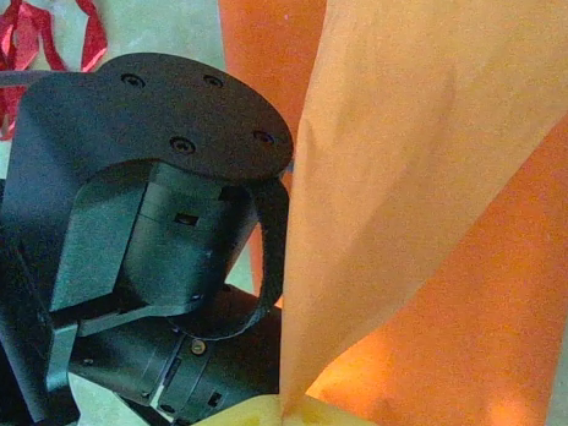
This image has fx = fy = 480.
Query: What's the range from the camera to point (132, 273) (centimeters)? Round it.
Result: About 13 cm.
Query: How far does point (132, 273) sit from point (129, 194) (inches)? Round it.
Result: About 1 in.
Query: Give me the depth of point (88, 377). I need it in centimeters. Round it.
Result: About 16 cm.
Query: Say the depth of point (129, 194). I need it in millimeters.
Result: About 114 mm.
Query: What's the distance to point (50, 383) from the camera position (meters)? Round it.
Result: About 0.13 m.
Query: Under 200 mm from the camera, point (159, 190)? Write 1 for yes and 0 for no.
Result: 1
